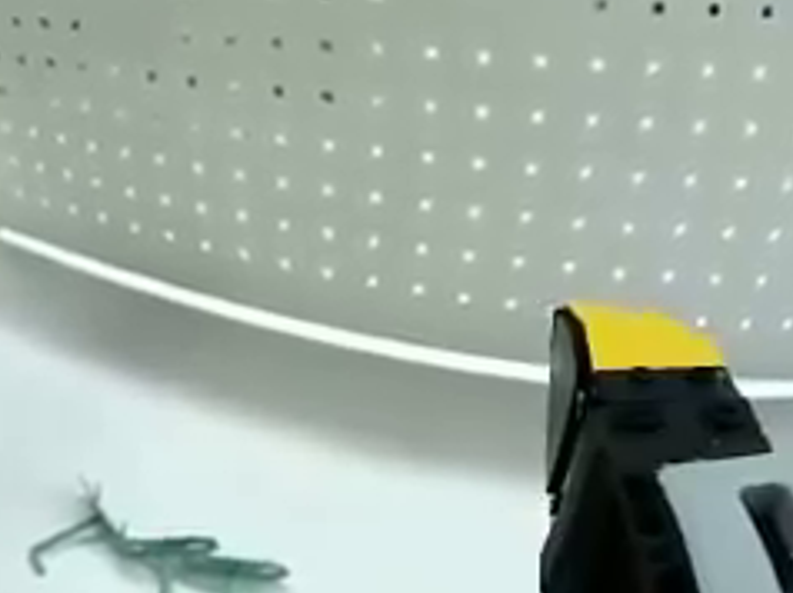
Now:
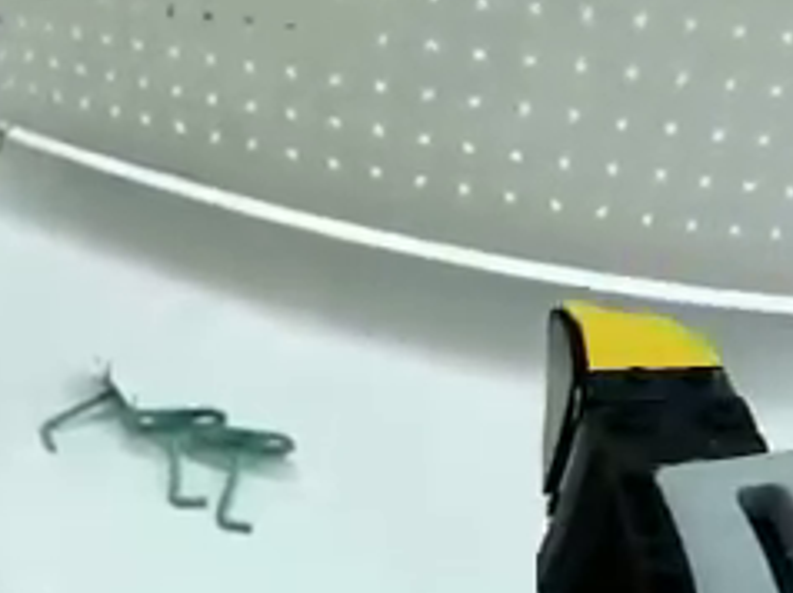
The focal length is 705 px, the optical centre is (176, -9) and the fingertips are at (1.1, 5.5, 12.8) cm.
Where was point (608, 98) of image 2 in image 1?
[613, 203]
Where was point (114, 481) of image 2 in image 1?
out of view
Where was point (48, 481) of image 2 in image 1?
out of view
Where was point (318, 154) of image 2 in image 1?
[311, 264]
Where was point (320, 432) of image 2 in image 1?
[315, 559]
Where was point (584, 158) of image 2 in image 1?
[590, 263]
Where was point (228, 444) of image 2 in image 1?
[220, 571]
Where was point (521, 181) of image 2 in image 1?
[523, 287]
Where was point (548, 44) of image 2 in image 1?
[550, 152]
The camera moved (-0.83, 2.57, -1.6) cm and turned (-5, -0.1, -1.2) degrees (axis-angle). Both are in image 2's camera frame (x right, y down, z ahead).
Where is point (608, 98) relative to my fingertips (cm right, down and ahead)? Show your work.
Same point in image 1: (613, 203)
Lens distortion: too large to triangulate
Estimated depth ≈ 28.5 cm
Right of the camera ≈ 20.4 cm
Down from the camera ≈ 5.0 cm
Offset = (right, down, depth) - fingertips = (20.4, 5.0, 28.5) - (1.1, 5.5, 12.8) = (19.3, -0.5, 15.7) cm
Between the fingers? no
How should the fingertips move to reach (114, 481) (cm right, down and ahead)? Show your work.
Same point in image 1: out of view, so can't triangulate
Estimated depth ≈ 23.5 cm
Right of the camera ≈ -2.5 cm
Down from the camera ≈ 19.9 cm
Offset = (right, down, depth) - fingertips = (-2.5, 19.9, 23.5) - (1.1, 5.5, 12.8) = (-3.6, 14.4, 10.7) cm
Between the fingers? no
